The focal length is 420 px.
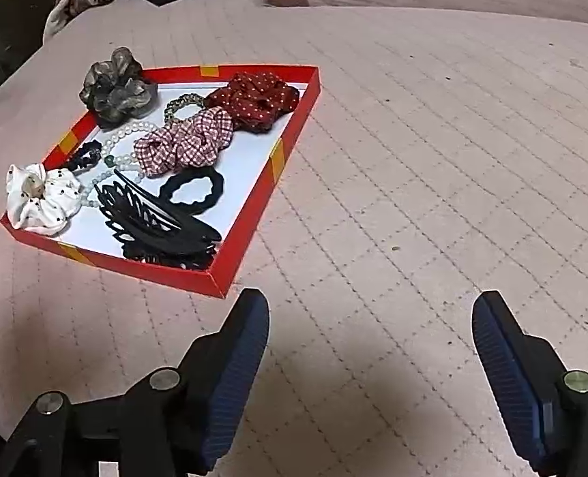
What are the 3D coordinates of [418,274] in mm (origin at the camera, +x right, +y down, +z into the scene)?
(82, 25, 270)

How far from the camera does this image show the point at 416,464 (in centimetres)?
19.4

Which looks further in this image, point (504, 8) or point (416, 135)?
point (504, 8)

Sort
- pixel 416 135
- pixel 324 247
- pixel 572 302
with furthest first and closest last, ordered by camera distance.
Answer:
pixel 416 135 → pixel 324 247 → pixel 572 302

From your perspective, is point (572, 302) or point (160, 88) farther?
point (160, 88)

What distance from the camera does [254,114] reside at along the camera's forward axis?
36.3 centimetres

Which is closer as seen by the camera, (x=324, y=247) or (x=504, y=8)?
(x=324, y=247)

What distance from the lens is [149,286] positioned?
0.302 m

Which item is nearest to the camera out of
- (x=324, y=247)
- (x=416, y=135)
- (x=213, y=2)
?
(x=324, y=247)

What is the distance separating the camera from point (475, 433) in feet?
0.641

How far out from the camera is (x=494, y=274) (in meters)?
0.256

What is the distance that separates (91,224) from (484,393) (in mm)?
338

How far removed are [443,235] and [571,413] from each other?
0.760 ft

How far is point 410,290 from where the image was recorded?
264 millimetres

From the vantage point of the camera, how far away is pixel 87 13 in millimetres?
796

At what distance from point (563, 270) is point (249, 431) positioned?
0.227 meters

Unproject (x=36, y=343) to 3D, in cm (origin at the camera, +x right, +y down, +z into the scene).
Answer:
(-21.1, 8.9, 28.6)

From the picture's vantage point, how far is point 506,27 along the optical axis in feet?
1.533

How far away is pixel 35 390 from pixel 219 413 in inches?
10.77

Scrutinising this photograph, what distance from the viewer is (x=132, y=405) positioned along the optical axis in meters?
0.076

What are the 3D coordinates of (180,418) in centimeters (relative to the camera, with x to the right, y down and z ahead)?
(-2.4, 3.6, 7.7)

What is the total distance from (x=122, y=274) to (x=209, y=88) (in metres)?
0.249

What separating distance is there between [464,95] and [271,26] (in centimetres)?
33.4
